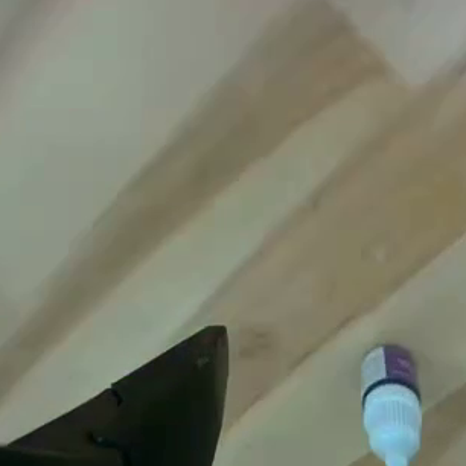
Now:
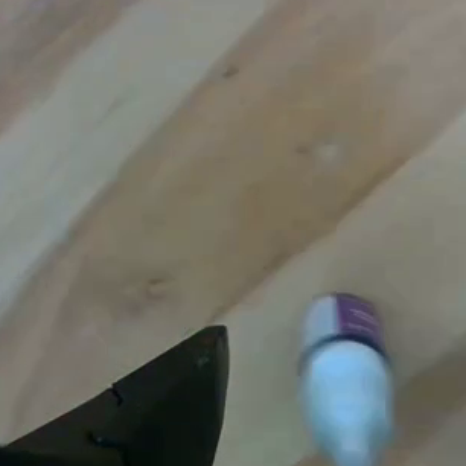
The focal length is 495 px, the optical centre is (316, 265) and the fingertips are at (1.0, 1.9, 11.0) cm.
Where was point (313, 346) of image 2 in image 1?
[370, 386]
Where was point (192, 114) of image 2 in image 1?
[290, 229]
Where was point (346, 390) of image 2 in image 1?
[391, 419]
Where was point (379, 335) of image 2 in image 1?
[415, 378]
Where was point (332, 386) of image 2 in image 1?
[382, 415]
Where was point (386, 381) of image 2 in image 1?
[418, 412]
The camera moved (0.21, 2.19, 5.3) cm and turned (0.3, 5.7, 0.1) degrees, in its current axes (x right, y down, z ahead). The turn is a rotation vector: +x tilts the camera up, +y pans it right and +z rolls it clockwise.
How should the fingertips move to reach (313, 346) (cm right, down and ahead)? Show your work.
Match in image 1: (370, 386)
Lens distortion: small
With the camera's turn undone = (370, 386) rotated by (-0.3, -5.7, -0.1) degrees = (321, 388)
Disparity in y = 388 - 346 = 42 px
Pixels from centre = 388 - 265 = 123 px
Depth = (focal length * move down - pixels from centre * move ahead) / disparity = (495 * 2.19 - 123 * 5.3) / 42 = (1084.05 - 651.9) / 42 = 432.15 / 42 = 10.3 cm
Right of the camera = (x - centre x) * depth / focal length = (313 - 316) * 10.3 / 495 = -0.1 cm
Down from the camera = (y - centre y) * depth / focal length = (346 - 265) * 10.3 / 495 = 1.7 cm
Offset = (right, down, depth) - fingertips = (-0.1, 1.7, 10.3) - (1.0, 1.9, 11.0) = (-1.1, -0.2, -0.7) cm
Is that point where the fingertips would close? yes
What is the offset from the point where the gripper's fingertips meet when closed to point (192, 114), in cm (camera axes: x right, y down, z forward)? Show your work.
Match in image 1: (290, 229)
Lens distortion: small
With the camera's turn undone = (290, 229) rotated by (-0.3, -5.7, -0.1) degrees = (240, 231)
Disparity in y = 231 - 114 = 117 px
Pixels from centre = 231 - 265 = -34 px
Depth = (focal length * move down - pixels from centre * move ahead) / disparity = (495 * 2.19 - (-34) * 5.3) / 117 = (1084.05 - (-180.2)) / 117 = 1264.25 / 117 = 10.8 cm
Right of the camera = (x - centre x) * depth / focal length = (192 - 316) * 10.8 / 495 = -2.7 cm
Down from the camera = (y - centre y) * depth / focal length = (114 - 265) * 10.8 / 495 = -3.3 cm
Offset = (right, down, depth) - fingertips = (-2.7, -3.3, 10.8) - (1.0, 1.9, 11.0) = (-3.7, -5.2, -0.2) cm
Is that point where the fingertips would close? no
